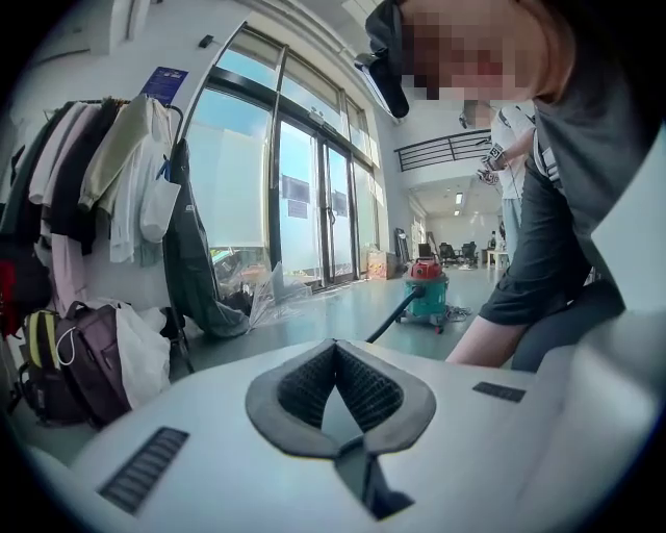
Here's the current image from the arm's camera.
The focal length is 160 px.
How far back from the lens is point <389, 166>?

378.0 cm.

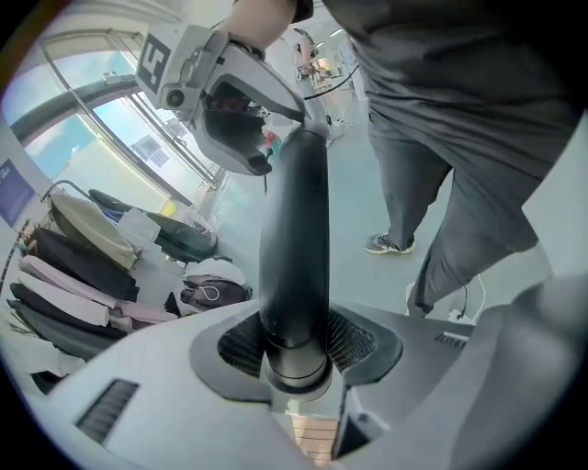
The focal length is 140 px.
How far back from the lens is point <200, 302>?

67.9 cm.

